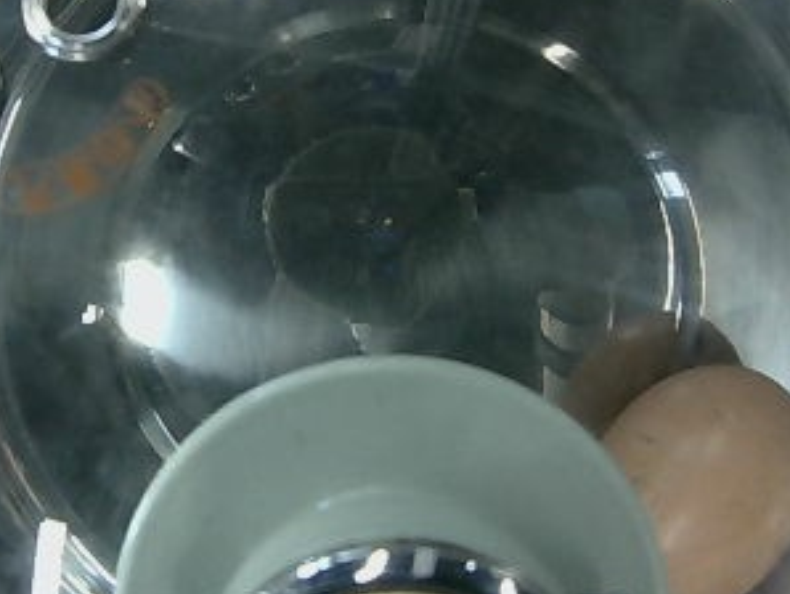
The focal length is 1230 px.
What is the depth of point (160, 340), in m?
0.286
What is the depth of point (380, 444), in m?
0.150
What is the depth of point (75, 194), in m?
0.262
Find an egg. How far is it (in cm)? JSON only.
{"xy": [714, 444], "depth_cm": 25.4}
